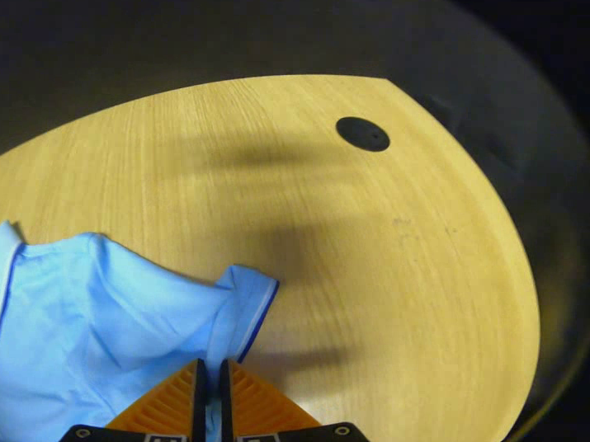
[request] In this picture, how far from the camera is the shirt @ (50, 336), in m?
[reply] 0.103 m
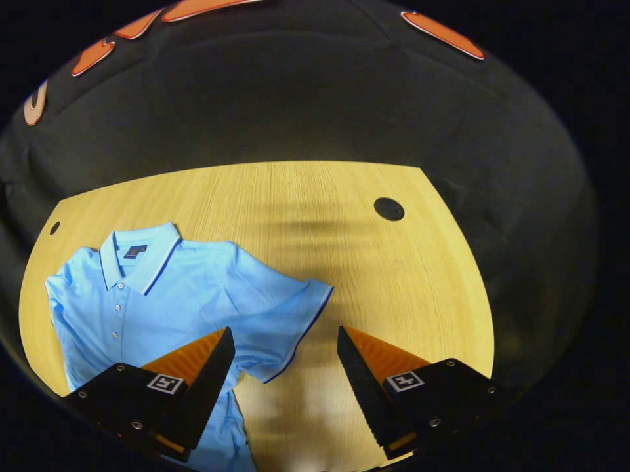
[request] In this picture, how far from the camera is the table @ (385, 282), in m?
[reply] 0.236 m
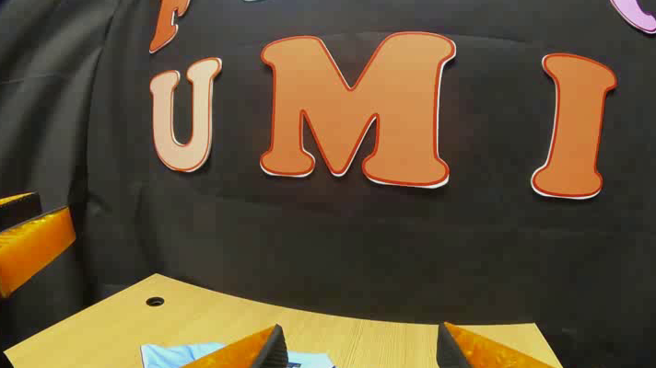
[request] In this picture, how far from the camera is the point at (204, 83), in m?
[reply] 0.617 m
